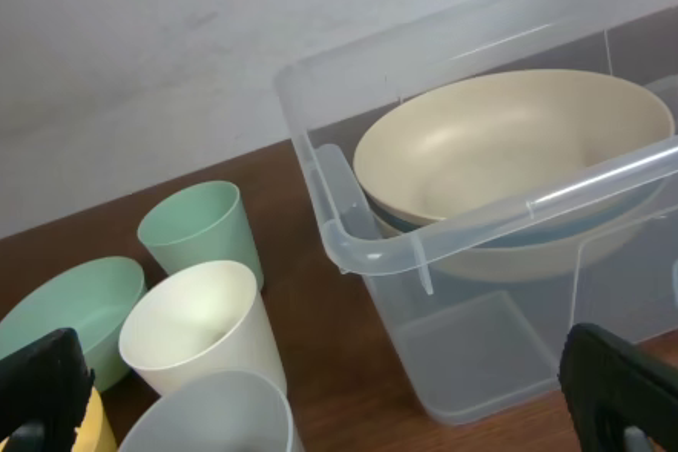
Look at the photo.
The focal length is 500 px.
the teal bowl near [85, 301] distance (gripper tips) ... 0.385m
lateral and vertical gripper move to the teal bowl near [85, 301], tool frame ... left by 0.205m / down by 0.203m
